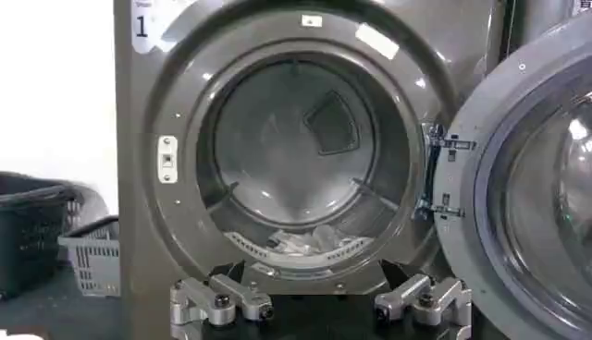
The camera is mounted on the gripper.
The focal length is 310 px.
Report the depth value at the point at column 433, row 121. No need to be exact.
Around 22 centimeters.

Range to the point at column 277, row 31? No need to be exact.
Around 21 centimeters.

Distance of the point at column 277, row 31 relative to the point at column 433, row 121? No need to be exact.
Around 13 centimeters.

